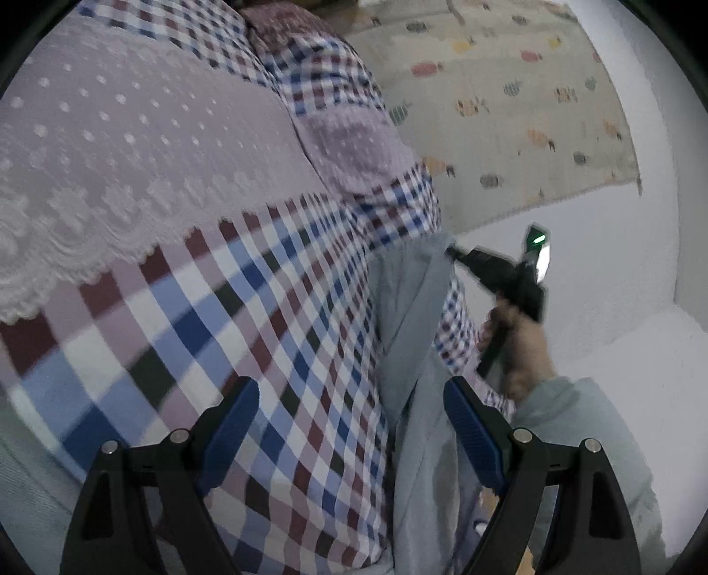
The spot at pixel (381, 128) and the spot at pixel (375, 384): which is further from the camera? spot at pixel (381, 128)
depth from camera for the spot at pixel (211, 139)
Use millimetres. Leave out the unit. 200
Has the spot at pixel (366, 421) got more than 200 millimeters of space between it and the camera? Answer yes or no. Yes.
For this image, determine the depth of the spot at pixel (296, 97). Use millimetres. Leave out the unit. 471
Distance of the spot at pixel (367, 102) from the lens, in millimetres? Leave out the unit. 573
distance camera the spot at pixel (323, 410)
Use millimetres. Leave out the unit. 260
